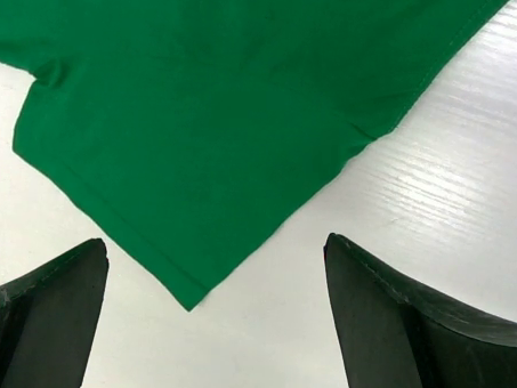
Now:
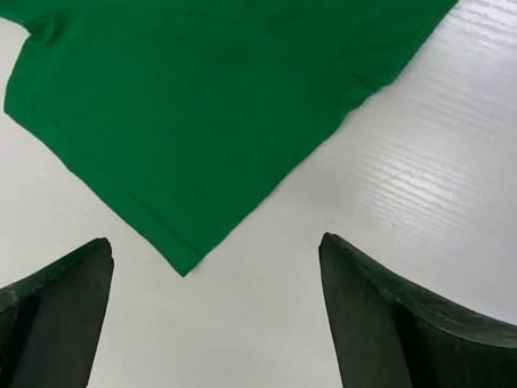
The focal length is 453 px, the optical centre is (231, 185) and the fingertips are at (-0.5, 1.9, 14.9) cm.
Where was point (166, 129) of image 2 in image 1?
[169, 170]
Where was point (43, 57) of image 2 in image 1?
[49, 100]
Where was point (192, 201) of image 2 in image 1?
[196, 240]
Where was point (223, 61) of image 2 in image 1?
[224, 107]
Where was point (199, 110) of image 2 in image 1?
[201, 153]
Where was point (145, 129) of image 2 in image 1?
[149, 170]
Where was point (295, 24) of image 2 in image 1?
[294, 74]
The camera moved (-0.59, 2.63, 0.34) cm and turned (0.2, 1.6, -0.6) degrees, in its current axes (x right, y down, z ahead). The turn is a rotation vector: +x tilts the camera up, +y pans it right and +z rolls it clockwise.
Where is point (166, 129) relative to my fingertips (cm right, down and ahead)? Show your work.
Match in image 1: (169, 170)
Lens distortion: small
Corrected for the turn = (169, 170) rotated by (-0.2, -1.6, 0.6) degrees = (156, 171)
Shift in y = 171 - 129 = 42 px
Pixels from centre = 171 - 185 = -14 px
Depth = (focal length * move down - pixels from centre * move ahead) / shift = (453 * 2.63 - (-14) * 0.34) / 42 = (1191.39 - (-4.76)) / 42 = 1196.15 / 42 = 28.5 cm
Right of the camera = (x - centre x) * depth / focal length = (166 - 231) * 28.5 / 453 = -4.1 cm
Down from the camera = (y - centre y) * depth / focal length = (129 - 185) * 28.5 / 453 = -3.5 cm
Offset = (right, down, depth) - fingertips = (-4.1, -3.5, 28.5) - (-0.5, 1.9, 14.9) = (-3.6, -5.4, 13.6) cm
Would the fingertips close on that exact spot? no
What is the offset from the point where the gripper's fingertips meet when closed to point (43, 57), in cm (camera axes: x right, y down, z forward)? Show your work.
Match in image 1: (49, 100)
Lens distortion: small
Corrected for the turn = (49, 100) rotated by (-0.2, -1.6, 0.6) degrees = (35, 99)
Shift in y = 99 - 57 = 42 px
Pixels from centre = 99 - 185 = -86 px
Depth = (focal length * move down - pixels from centre * move ahead) / shift = (453 * 2.63 - (-86) * 0.34) / 42 = (1191.39 - (-29.24)) / 42 = 1220.63 / 42 = 29.1 cm
Right of the camera = (x - centre x) * depth / focal length = (43 - 231) * 29.1 / 453 = -12.1 cm
Down from the camera = (y - centre y) * depth / focal length = (57 - 185) * 29.1 / 453 = -8.2 cm
Offset = (right, down, depth) - fingertips = (-12.1, -8.2, 29.1) - (-0.5, 1.9, 14.9) = (-11.6, -10.1, 14.2) cm
Would the fingertips close on that exact spot? no
